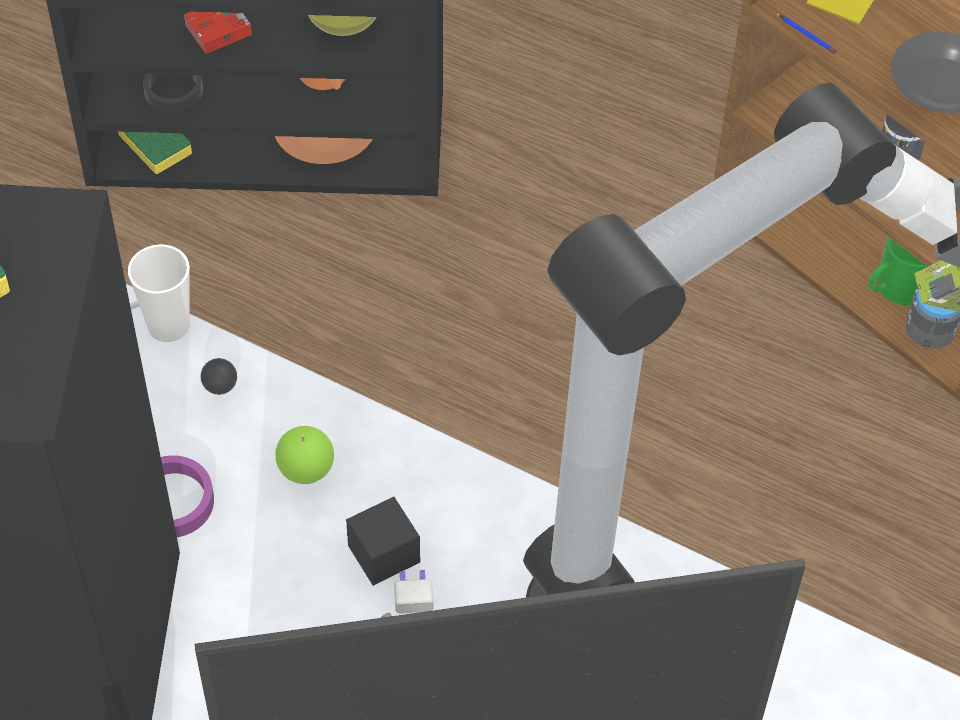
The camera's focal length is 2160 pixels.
Input: which one is more distant the box near (383, 540) or the surface at (615, 435)
Output: The box near (383, 540).
Input: Tell me if the ball near (218, 376) is beyond 20 ft from the camera.
Output: No.
Input: The surface at (319, 453) is how far from the camera in feet? Round it.
Output: ~8 ft.
Input: What is the distance between the camera and the surface at (30, 166) in feet? Round it.
Output: ~12 ft.
Input: The plug near (413, 594) is less than 10 ft from camera, true?
Output: Yes.
Input: How big is the depth gap between the surface at (466, 0) and the cup near (162, 290) in feet? Round it.
Output: ~4 ft.
